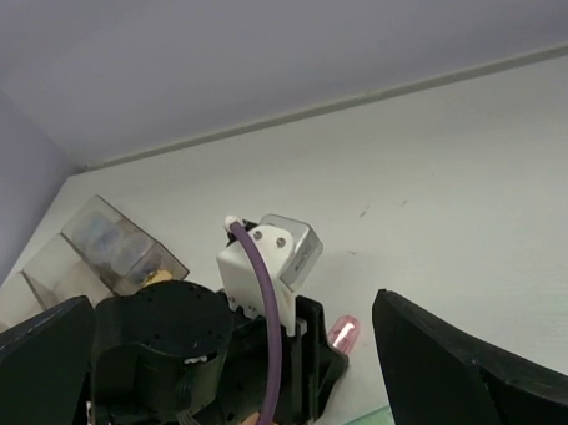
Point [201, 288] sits 26.7 cm from the camera.
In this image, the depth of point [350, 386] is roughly 41.4 cm.
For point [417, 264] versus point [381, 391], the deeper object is point [417, 264].
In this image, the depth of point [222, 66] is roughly 73.0 cm.
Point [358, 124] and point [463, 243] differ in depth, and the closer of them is point [463, 243].
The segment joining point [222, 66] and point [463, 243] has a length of 44.4 cm.
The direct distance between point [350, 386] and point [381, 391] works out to 2.7 cm.
